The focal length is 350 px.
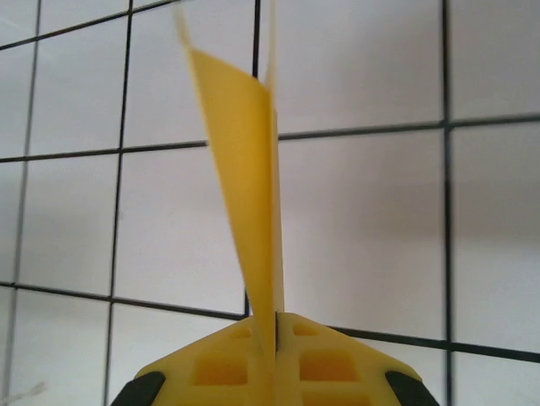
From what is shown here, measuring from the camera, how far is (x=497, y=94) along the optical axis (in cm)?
15.8

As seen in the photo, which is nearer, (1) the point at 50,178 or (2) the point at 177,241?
(2) the point at 177,241

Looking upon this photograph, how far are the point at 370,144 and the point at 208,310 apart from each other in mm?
128

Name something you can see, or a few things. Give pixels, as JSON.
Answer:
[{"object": "slim yellow paper plane", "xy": [243, 183]}]

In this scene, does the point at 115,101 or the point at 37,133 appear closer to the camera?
the point at 115,101

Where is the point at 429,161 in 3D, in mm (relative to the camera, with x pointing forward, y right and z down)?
(166, 75, -19)

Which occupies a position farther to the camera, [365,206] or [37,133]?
[37,133]

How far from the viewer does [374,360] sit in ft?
0.22

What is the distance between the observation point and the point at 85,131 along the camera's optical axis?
0.25 metres

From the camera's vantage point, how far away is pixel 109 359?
0.746ft

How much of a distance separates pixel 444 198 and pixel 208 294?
0.14 metres

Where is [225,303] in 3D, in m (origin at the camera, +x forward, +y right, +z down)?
(0.200, -0.026, 0.057)

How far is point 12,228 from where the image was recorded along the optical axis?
27.5cm

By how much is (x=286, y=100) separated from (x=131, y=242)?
13.4 centimetres

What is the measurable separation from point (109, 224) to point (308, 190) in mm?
141

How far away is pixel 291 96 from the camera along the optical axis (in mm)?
195

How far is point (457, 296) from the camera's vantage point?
15.7 centimetres

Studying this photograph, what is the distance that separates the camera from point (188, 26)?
0.23 metres
